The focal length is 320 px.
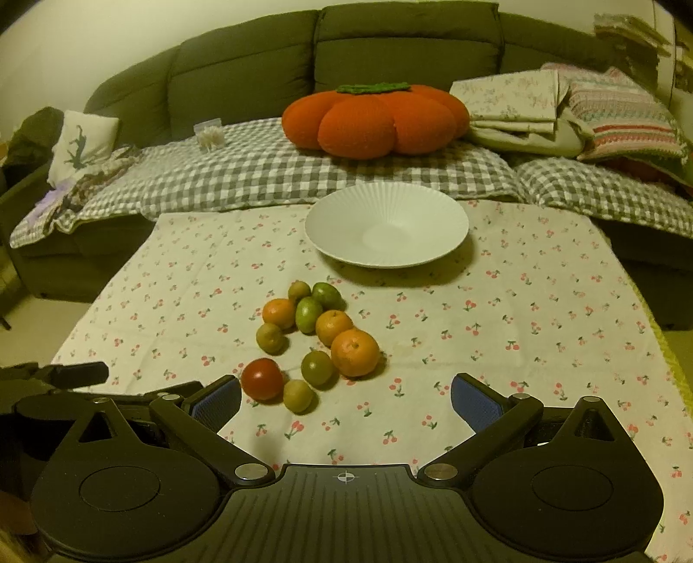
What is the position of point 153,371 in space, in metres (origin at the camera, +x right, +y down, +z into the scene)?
(-0.212, 0.079, 0.299)

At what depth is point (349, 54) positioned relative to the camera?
792 mm

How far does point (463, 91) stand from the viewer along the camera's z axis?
0.665 metres

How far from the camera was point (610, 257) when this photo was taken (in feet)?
1.132

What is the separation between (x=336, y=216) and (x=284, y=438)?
1.002 ft

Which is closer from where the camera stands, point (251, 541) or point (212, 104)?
point (251, 541)

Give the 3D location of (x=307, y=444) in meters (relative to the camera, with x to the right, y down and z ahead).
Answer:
(-0.032, 0.114, 0.235)

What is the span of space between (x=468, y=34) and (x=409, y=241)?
0.807 meters

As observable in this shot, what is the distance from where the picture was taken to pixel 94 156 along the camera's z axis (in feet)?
2.954

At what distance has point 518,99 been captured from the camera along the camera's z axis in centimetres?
53.7

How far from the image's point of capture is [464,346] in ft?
0.949

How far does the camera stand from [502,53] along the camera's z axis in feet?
2.257

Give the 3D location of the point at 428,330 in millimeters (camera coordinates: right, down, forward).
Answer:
(79, 30, 308)

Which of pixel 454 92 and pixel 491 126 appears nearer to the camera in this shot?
pixel 491 126

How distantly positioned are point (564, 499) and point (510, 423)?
0.031 m

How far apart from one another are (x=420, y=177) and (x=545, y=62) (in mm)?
759

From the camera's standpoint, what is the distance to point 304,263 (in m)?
0.403

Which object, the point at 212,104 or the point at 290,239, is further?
the point at 212,104

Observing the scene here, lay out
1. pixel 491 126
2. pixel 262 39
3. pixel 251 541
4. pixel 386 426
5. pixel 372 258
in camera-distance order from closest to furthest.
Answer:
pixel 251 541 < pixel 386 426 < pixel 372 258 < pixel 491 126 < pixel 262 39

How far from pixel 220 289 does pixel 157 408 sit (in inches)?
13.21

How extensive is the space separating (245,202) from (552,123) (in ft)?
2.040

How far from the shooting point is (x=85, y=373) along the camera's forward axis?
0.593ft

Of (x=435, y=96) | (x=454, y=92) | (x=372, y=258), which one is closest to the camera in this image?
(x=372, y=258)
